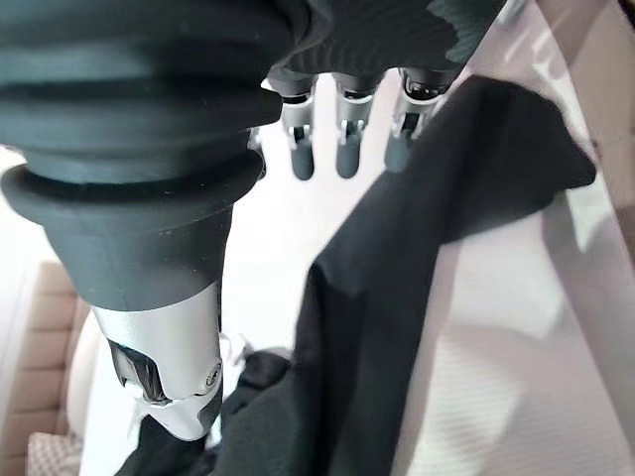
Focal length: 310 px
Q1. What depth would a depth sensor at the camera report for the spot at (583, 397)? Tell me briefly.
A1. Around 217mm.

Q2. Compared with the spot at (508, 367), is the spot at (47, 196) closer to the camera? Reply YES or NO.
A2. YES

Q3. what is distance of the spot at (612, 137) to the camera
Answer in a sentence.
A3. The spot at (612, 137) sits about 269mm away.

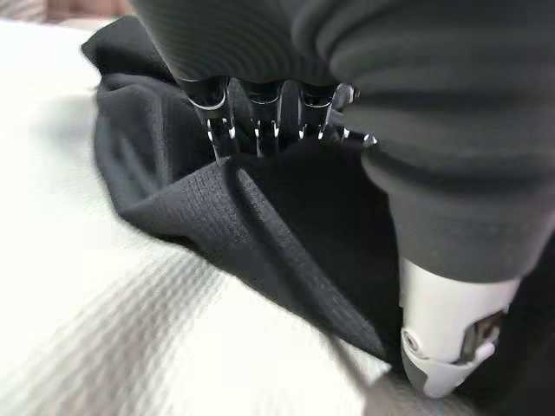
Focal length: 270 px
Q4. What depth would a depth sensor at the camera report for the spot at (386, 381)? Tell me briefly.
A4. Around 93mm.

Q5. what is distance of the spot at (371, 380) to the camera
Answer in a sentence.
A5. The spot at (371, 380) sits about 93mm away.

